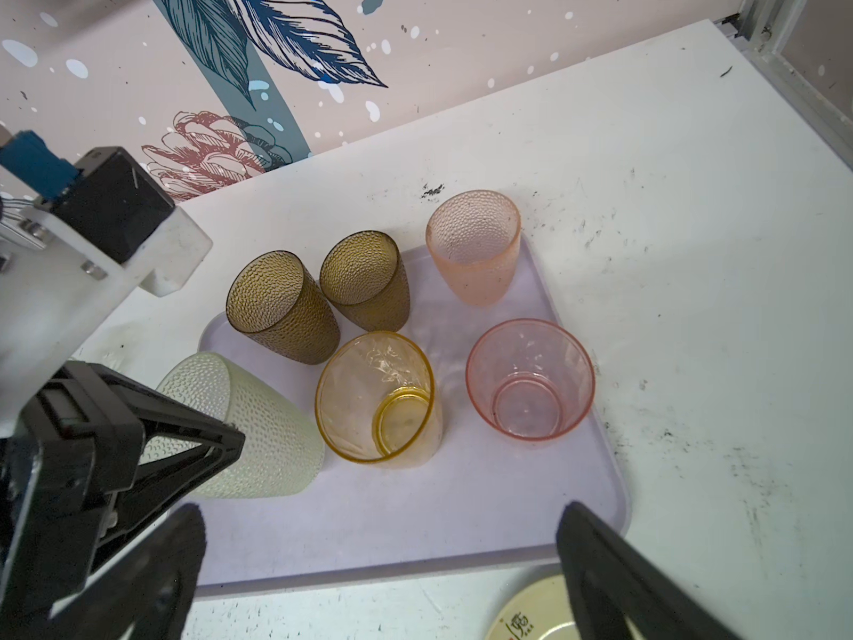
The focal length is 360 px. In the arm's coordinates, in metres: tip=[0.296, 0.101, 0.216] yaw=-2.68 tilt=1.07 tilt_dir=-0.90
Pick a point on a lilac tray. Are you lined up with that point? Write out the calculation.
Lilac tray: at (467, 512)
Where the gripper would land if lowered straight down: (480, 543)
Offset right in the image ≈ -0.007 m
Offset up in the image ≈ 0.019 m
Image right, in the arm's axes = (cos(yaw), sin(yaw)) = (cos(-2.68), sin(-2.68)) = (-0.895, -0.445)
Image up, in the arm's axes = (-sin(yaw), cos(yaw)) = (0.445, -0.895)
Move = offset right · image right + offset up · image up = -0.007 · (-0.895, -0.445) + 0.019 · (0.445, -0.895) = (0.015, -0.014) m
New position = tip + move = (0.296, 0.101) + (0.015, -0.014) = (0.311, 0.087) m
Distance to move = √(0.015² + (-0.014)²) = 0.021 m
Lined up (within 0.02 m)? 0.021 ≥ 0.02, so no
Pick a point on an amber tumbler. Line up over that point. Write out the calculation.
Amber tumbler: at (279, 281)
Where the gripper would land if lowered straight down: (480, 543)
Offset right in the image ≈ -0.152 m
Offset up in the image ≈ 0.206 m
Image right, in the arm's axes = (cos(yaw), sin(yaw)) = (cos(-2.68), sin(-2.68)) = (-0.895, -0.445)
Image up, in the arm's axes = (-sin(yaw), cos(yaw)) = (0.445, -0.895)
Move = offset right · image right + offset up · image up = -0.152 · (-0.895, -0.445) + 0.206 · (0.445, -0.895) = (0.228, -0.117) m
New position = tip + move = (0.296, 0.101) + (0.228, -0.117) = (0.524, -0.016) m
Distance to move = √(0.228² + (-0.117)²) = 0.256 m
Lined up before the move (within 0.02 m)? 0.256 ≥ 0.02, so no
